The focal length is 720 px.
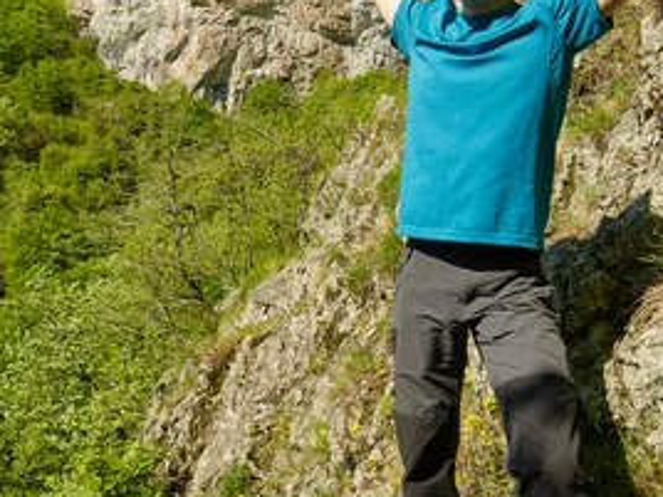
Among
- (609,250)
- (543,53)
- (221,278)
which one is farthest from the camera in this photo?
(221,278)

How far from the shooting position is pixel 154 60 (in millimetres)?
54568

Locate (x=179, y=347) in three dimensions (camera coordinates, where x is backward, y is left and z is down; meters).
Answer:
(-16.53, 3.58, 2.28)

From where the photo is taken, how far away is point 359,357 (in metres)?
5.34

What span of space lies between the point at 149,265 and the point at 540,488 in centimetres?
1802

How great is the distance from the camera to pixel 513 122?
2606 millimetres

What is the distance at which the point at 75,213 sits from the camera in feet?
153

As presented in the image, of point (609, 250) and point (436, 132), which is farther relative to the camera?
point (609, 250)

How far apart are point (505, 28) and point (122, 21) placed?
6010cm

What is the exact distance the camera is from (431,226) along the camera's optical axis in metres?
2.69

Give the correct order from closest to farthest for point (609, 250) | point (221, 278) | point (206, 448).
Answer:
point (609, 250)
point (206, 448)
point (221, 278)

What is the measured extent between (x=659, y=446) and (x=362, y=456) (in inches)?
81.0

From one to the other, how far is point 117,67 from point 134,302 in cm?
4315

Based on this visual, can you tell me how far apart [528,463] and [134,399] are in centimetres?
1326

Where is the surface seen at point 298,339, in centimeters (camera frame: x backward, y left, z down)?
(-679, 34, 85)

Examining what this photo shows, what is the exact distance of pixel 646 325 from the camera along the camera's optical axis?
3.11 meters

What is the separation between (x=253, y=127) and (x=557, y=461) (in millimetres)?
28702

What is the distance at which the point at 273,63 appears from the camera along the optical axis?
5324 cm

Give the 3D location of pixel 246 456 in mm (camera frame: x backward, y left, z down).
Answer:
(-6026, 733, 1725)

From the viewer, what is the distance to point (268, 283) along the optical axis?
943cm

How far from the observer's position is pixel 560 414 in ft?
7.78

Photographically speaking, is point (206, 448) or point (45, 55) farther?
point (45, 55)
